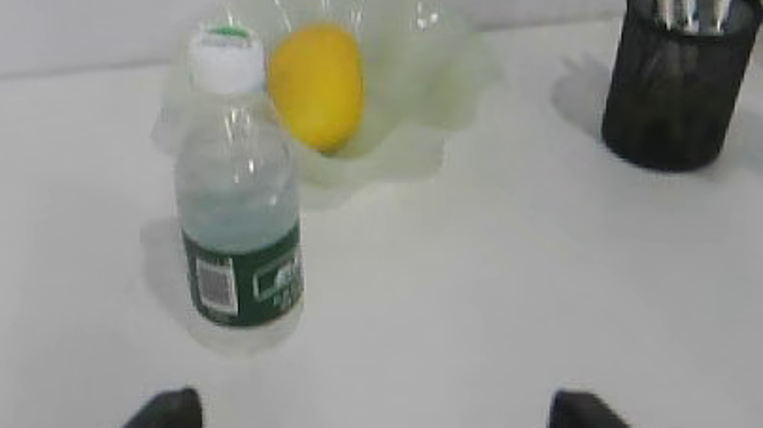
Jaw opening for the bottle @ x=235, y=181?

~56 mm.

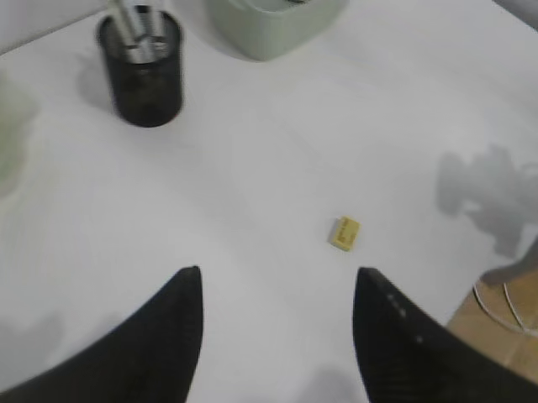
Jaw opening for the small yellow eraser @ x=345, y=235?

~22 mm.

